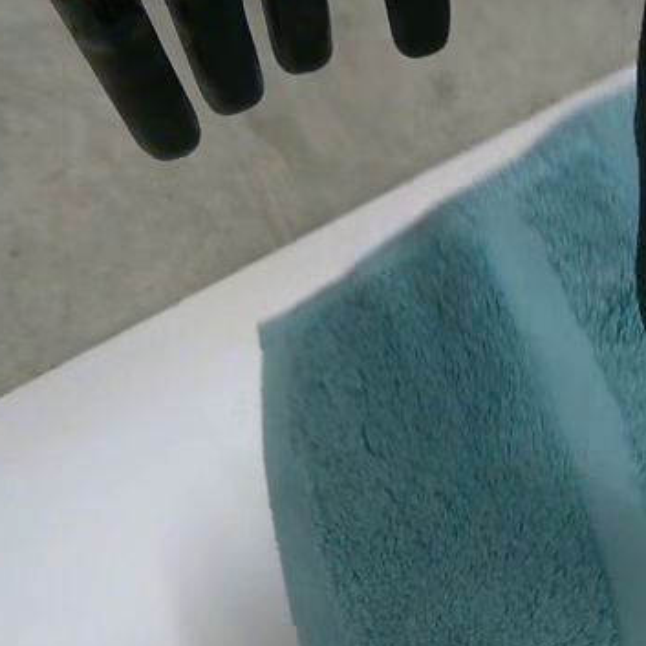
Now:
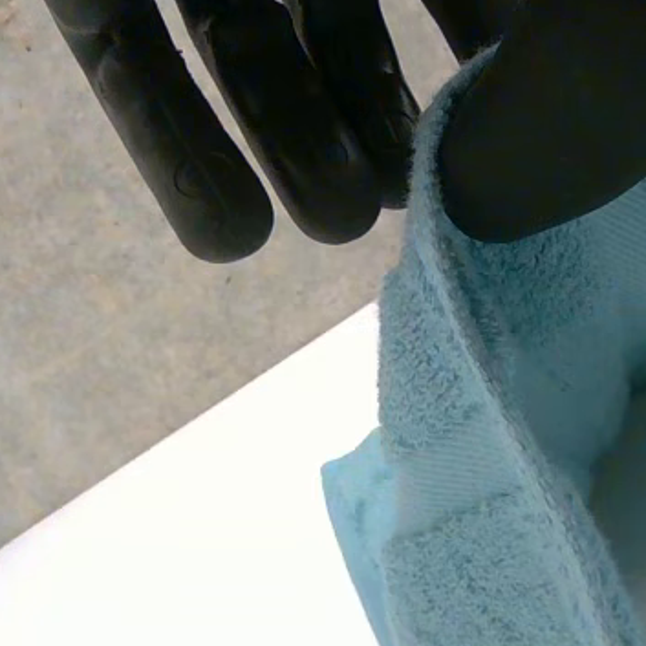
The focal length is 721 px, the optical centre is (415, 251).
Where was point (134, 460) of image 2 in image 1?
out of view
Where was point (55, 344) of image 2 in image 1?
out of view
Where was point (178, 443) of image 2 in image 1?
out of view
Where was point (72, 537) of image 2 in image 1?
out of view
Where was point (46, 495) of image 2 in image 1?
out of view
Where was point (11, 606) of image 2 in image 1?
out of view
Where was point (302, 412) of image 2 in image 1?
[82, 432]
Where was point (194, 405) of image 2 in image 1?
out of view
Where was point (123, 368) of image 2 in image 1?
out of view
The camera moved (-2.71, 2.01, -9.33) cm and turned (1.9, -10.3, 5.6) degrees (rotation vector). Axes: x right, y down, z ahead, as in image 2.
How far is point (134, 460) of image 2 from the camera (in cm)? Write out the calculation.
Same point in image 1: out of view, so can't triangulate
Depth by eye ≈ 69.5 cm
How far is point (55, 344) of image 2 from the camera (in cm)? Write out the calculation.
Same point in image 1: out of view, so can't triangulate
Depth by eye ≈ 67.0 cm
